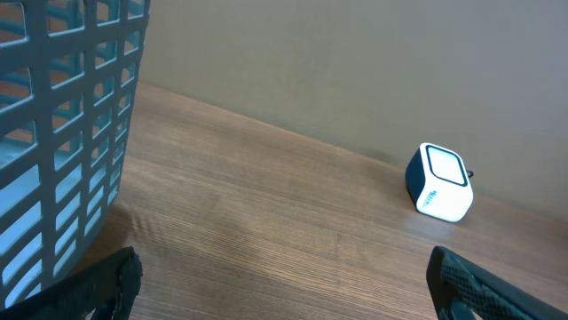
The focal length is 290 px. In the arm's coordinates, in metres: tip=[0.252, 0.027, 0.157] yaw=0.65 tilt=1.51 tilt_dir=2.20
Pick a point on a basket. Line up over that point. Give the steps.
Basket: at (72, 40)
Going straight down, the gripper lands: below the image
Error right in the image ≈ -0.108 m
Error up in the image ≈ 0.072 m
Image right, in the arm's axes = (cos(yaw), sin(yaw)) = (cos(0.65), sin(0.65)) = (0.796, 0.605)
Image up, in the arm's axes = (-sin(yaw), cos(yaw)) = (-0.605, 0.796)
Move = error right × image right + error up × image up = -0.108 × (0.796, 0.605) + 0.072 × (-0.605, 0.796) = (-0.130, -0.008) m
Target = tip + move = (0.252, 0.027) + (-0.130, -0.008) = (0.122, 0.019) m
Distance to move = √((-0.130)² + (-0.008)²) = 0.130 m
Lined up before moving (within 0.02 m)? 0.130 ≥ 0.02, so no
